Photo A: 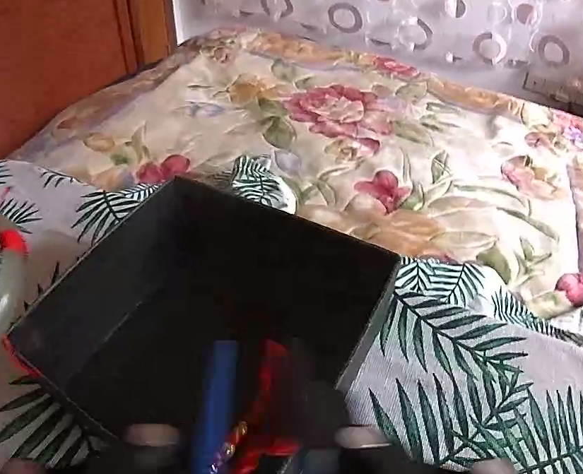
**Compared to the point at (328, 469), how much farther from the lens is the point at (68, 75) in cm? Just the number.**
90.1

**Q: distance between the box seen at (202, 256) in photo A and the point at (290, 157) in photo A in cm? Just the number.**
60.6

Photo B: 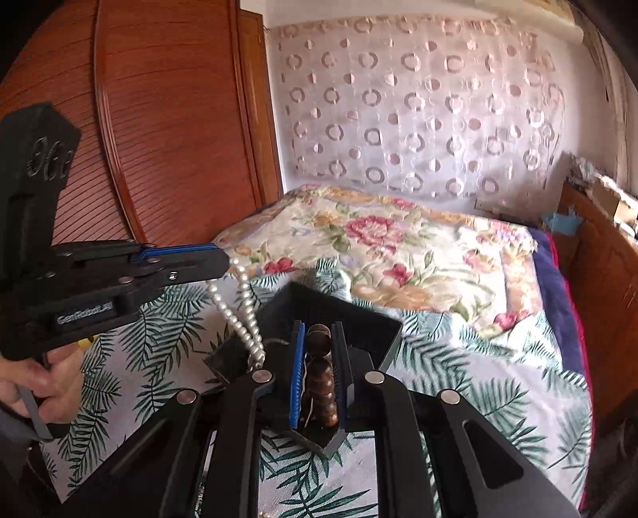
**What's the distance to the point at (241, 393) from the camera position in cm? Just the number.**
6.8

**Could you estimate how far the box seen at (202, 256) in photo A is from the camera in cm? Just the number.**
23.9

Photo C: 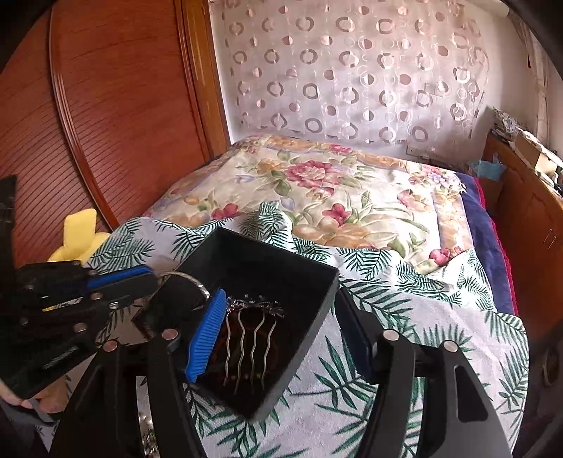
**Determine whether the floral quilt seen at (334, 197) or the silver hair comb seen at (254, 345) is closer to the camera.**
silver hair comb

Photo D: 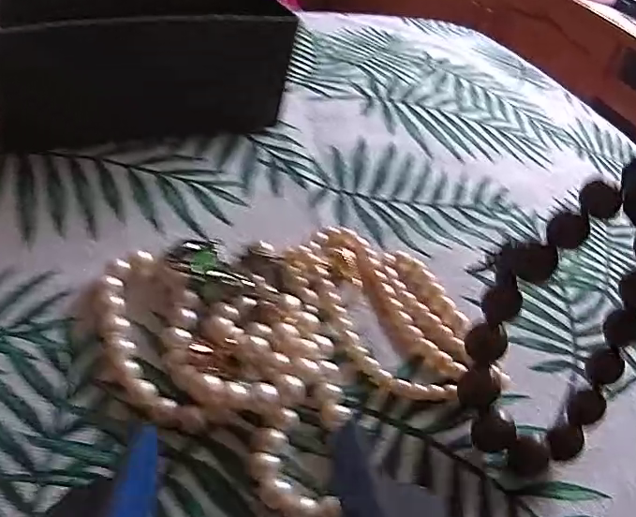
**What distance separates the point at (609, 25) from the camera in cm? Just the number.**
113.4

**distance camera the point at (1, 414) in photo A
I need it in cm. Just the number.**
17.9

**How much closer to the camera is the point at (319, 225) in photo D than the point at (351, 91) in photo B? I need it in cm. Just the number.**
128.8

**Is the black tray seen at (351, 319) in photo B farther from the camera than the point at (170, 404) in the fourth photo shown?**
yes

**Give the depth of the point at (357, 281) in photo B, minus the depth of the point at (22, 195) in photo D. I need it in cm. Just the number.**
55.8

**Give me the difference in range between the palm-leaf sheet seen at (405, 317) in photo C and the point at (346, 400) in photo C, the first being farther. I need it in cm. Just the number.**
4.3

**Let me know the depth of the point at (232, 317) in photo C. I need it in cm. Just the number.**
18.4

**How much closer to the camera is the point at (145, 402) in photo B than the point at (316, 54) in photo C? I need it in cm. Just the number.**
105.5

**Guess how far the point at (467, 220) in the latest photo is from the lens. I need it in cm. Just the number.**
24.9

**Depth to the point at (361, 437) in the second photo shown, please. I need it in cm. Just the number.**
17.2

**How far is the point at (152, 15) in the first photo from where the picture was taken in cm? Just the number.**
187.5

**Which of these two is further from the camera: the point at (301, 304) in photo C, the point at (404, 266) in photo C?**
point at (404, 266) in photo C

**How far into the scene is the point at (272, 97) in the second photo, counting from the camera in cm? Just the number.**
177.8

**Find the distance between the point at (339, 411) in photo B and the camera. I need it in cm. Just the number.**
7.1

